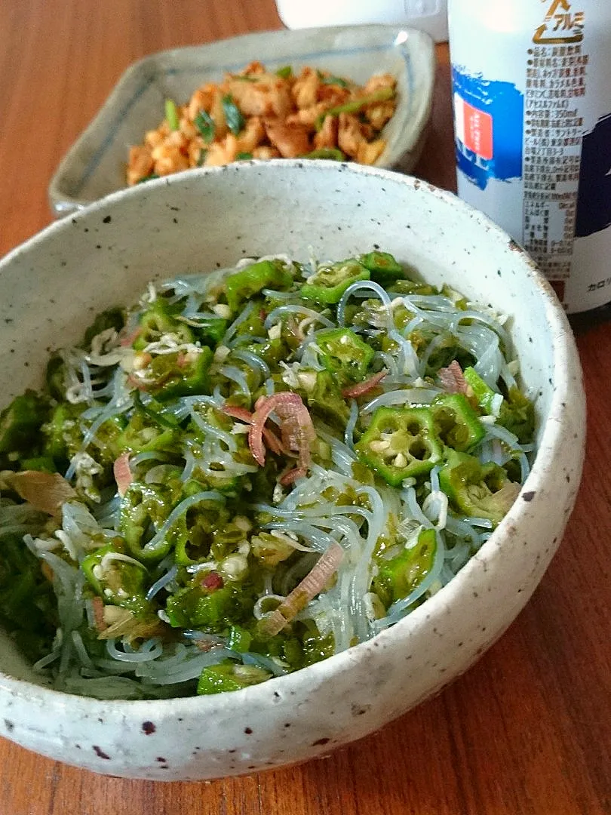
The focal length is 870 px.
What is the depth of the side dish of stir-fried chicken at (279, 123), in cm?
39.1
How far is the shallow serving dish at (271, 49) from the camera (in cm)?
41.2
